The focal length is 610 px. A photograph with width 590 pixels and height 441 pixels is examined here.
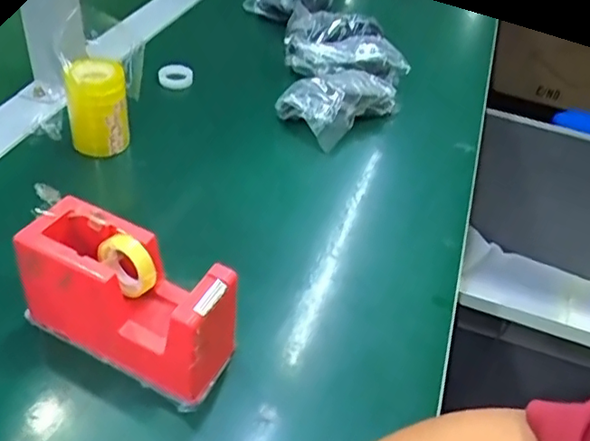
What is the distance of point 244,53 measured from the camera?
0.763 metres

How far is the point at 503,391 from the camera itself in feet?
2.108

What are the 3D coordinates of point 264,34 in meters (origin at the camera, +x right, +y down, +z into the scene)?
(-0.039, -0.241, 0.784)

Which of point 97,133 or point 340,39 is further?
point 340,39

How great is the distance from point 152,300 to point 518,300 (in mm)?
801

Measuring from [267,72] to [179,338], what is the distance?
1.563ft

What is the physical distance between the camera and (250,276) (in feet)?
2.796

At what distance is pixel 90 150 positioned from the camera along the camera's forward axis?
21.57 inches

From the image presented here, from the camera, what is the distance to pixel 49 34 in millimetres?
610

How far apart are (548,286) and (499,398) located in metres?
0.398

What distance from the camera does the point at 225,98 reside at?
2.530 feet

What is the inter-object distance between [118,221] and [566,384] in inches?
18.99

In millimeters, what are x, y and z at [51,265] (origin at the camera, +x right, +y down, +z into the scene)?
(-140, 26, 347)

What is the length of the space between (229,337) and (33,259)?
4.95 inches

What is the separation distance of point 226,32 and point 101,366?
53.1 centimetres

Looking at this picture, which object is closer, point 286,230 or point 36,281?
point 36,281

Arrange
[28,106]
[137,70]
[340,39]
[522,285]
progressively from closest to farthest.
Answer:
[137,70], [28,106], [340,39], [522,285]

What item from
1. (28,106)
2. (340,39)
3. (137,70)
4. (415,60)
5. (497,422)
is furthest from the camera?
(415,60)

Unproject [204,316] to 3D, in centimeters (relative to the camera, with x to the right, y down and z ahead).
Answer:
(-4.9, 5.3, 33.1)

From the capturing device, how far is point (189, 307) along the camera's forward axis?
330mm

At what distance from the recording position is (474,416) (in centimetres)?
31.4

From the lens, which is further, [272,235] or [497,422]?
[272,235]

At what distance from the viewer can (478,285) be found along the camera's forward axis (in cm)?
104.5
